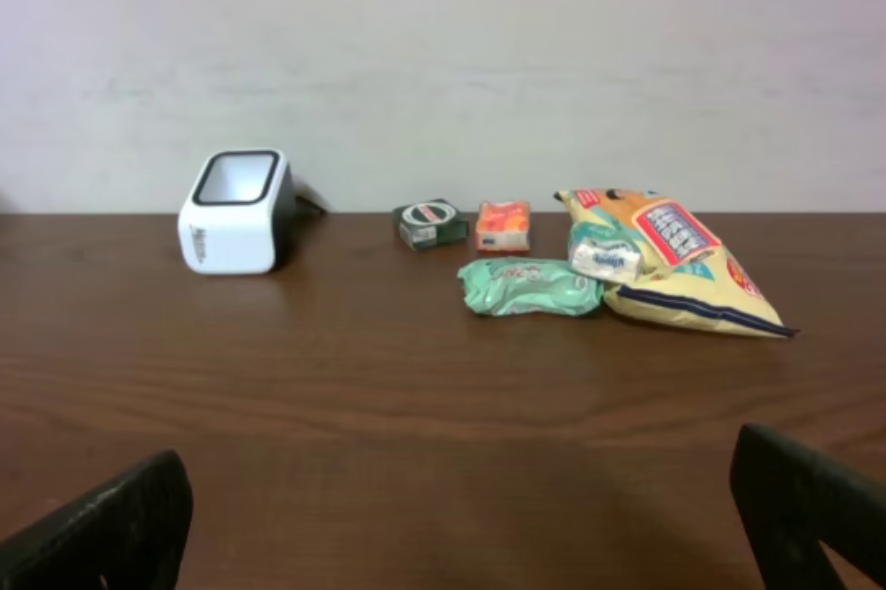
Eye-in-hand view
gap fingertips the teal packet near (514,285)	0.33 m.
the yellow snack bag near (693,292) distance along gripper axis	0.27 m.
L/R of the yellow snack bag w.r.t. gripper	Right.
L/R of the white barcode scanner w.r.t. gripper	Left.
the small dark green box near (430,223) L/R of the fingertips	Left.
fingertip distance (the orange box near (504,222))	0.43 m.
end effector to the small dark green box near (430,223) axial	0.43 m.
fingertips to the white barcode scanner along approach axis	0.39 m.
